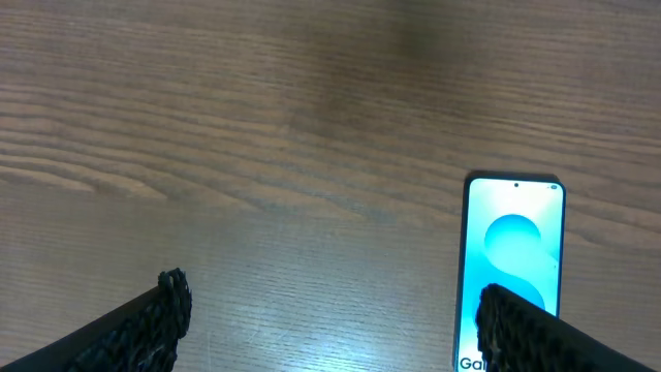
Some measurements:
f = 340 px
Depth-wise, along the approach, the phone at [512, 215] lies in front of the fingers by 15.1 cm.
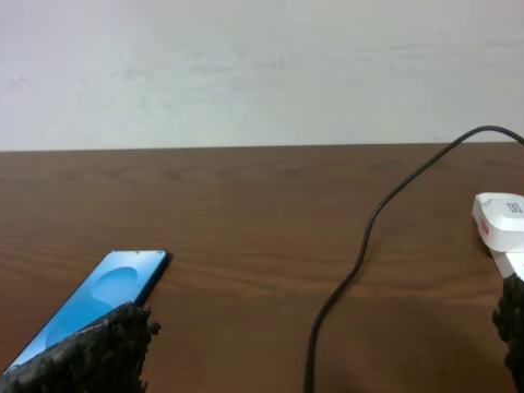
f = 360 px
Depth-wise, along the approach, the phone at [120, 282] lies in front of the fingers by 20.5 cm.
